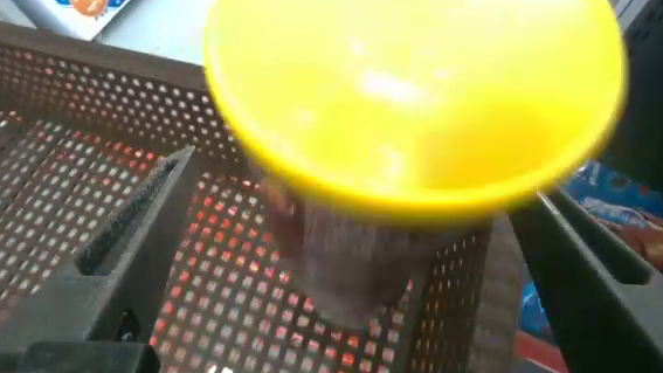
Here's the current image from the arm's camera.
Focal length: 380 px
[INFO] depth reading for point 22,324: 67 mm
[INFO] closer: point 143,275 or point 222,254: Point 143,275
[INFO] point 236,301 distance to camera: 253 mm
[INFO] 3D distance between point 236,301 and point 50,146: 212 mm
[INFO] range to point 129,263: 83 mm
